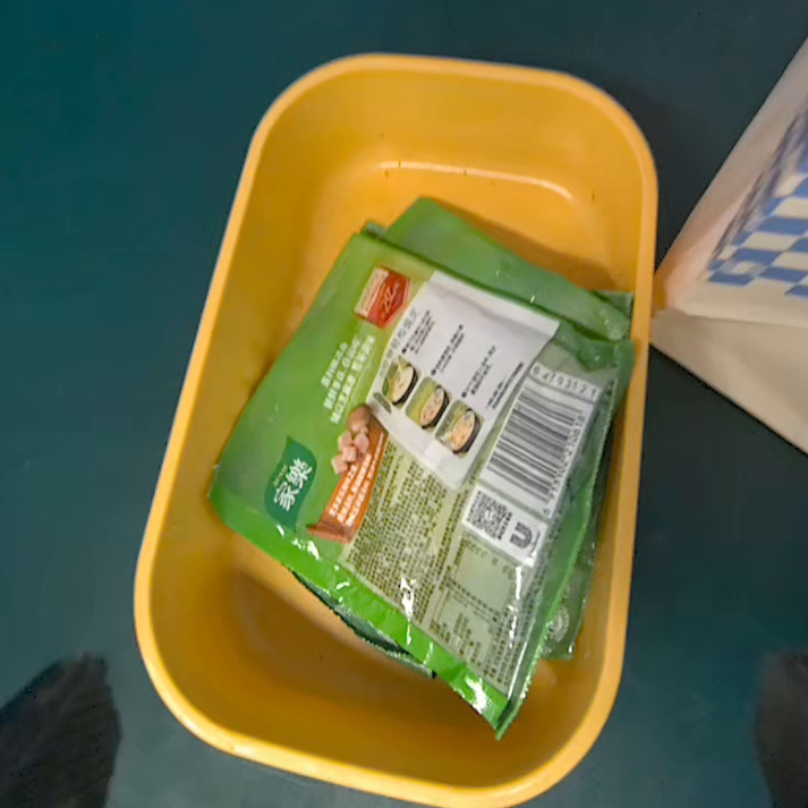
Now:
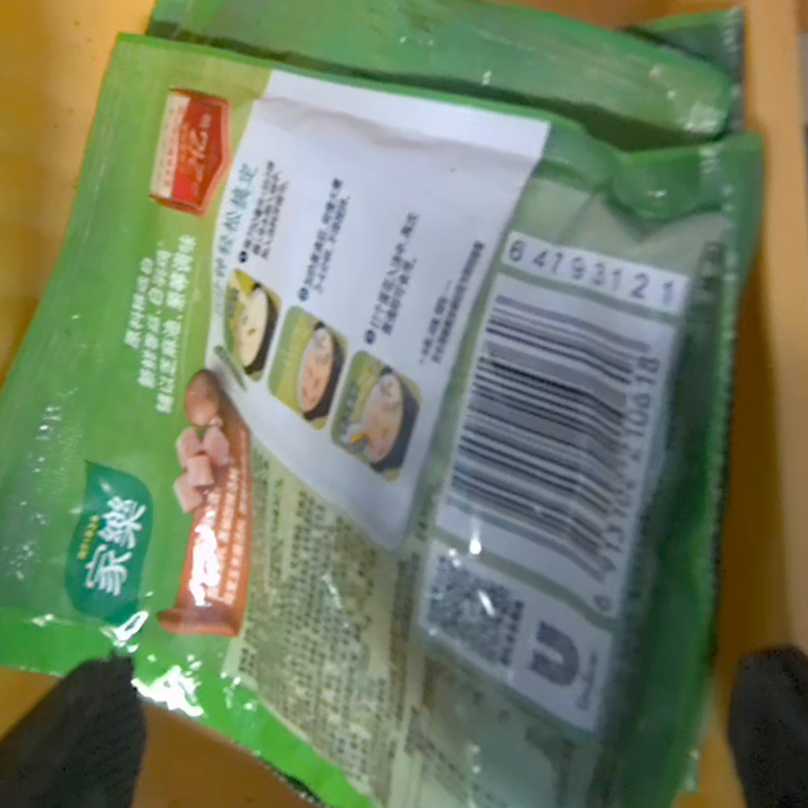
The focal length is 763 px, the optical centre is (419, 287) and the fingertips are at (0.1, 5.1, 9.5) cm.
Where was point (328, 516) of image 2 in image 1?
[424, 473]
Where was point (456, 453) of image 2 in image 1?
[494, 447]
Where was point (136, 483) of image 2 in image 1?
[310, 454]
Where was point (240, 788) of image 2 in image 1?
[319, 647]
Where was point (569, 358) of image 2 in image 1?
[548, 415]
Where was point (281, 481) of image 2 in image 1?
[402, 456]
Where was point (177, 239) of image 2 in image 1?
[365, 337]
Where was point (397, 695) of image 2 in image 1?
[440, 561]
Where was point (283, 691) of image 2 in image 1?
[375, 566]
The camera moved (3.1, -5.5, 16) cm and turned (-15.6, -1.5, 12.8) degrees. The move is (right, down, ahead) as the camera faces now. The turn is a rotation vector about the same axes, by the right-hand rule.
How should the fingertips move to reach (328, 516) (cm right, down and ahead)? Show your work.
Same point in image 1: (424, 473)
Lens distortion: small
Corrected for the turn = (424, 473) rotated by (15.6, 1.5, -12.8) degrees = (461, 256)
Disparity in y = 256 - 516 = -260 px
Pixels from centre = 256 - 287 = -31 px
Depth = (focal length * move down - pixels from centre * move ahead) / disparity = (763 * (-5.5) - (-31) * 16) / (-260) = (-4196.5 - (-496)) / (-260) = -3700.5 / (-260) = 14.2 cm
Right of the camera: about -1.7 cm
Down from the camera: about 4.0 cm
From the fingertips = (right, down, depth) - fingertips = (-1.7, 4.0, 14.2) - (0.1, 5.1, 9.5) = (-1.8, -1.1, 4.7) cm
Between the fingers? no
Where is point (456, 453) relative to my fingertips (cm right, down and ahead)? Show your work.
Same point in image 1: (494, 447)
Lens distortion: small
Corrected for the turn = (494, 447) rotated by (15.6, 1.5, -12.8) degrees = (523, 216)
Disparity in y = 216 - 453 = -237 px
Pixels from centre = 216 - 287 = -71 px
Depth = (focal length * move down - pixels from centre * move ahead) / disparity = (763 * (-5.5) - (-71) * 16) / (-237) = (-4196.5 - (-1136)) / (-237) = -3060.5 / (-237) = 12.9 cm
Right of the camera: about 0.6 cm
Down from the camera: about 2.6 cm
From the fingertips = (right, down, depth) - fingertips = (0.6, 2.6, 12.9) - (0.1, 5.1, 9.5) = (0.5, -2.5, 3.4) cm
Between the fingers? no
